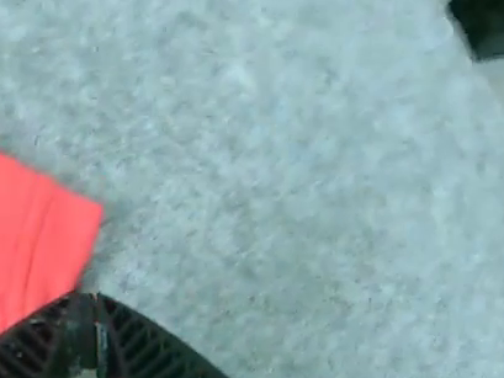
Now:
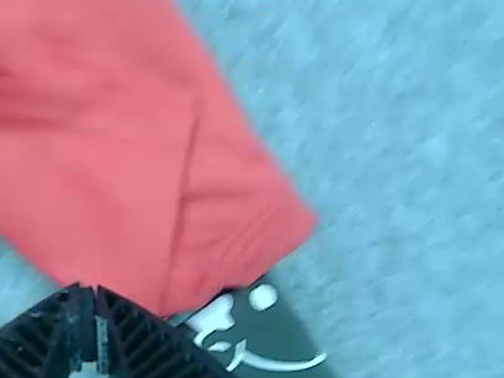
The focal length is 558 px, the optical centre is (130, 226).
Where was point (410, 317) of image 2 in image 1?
[308, 277]
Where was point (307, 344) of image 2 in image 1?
hidden
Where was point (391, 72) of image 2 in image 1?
[138, 11]
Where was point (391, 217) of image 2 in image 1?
[224, 176]
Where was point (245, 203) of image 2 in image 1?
[27, 235]
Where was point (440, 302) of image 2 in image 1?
[337, 245]
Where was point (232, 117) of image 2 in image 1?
out of view
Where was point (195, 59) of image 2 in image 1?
out of view
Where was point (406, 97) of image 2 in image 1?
[173, 33]
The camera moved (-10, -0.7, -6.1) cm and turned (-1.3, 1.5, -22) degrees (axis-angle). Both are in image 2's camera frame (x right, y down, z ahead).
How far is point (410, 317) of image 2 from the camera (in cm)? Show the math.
Same point in image 1: (308, 277)
Lens distortion: small
With the camera's turn undone = (308, 277) rotated by (1.3, -1.5, 22) degrees = (263, 324)
Disparity in x = 263 - 410 = -147 px
Pixels from centre = 263 - 130 = 133 px
Depth = (focal length * move right - pixels from centre * move ahead) / disparity = (558 * (-10) - 133 * (-6.1)) / (-147) = (-5580 - (-811.3)) / (-147) = -4768.7 / (-147) = 32.4 cm
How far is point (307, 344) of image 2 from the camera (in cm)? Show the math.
Same point in image 1: hidden, so can't triangulate
Depth ≈ 29.0 cm
